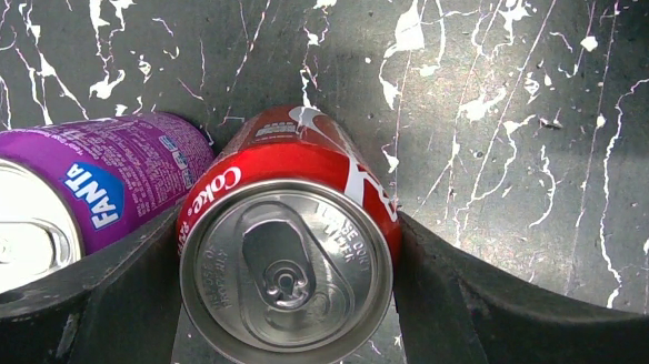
1. Where is the purple can at pixel (41, 195) left-right relative to the gripper fingers, and how far?
Left: 6.7 cm
2. how far from the red can at pixel (288, 229) are the gripper tips right now
~4.0 cm
3. What's the camera's distance to the purple can at pixel (41, 195)?
~11.9 cm
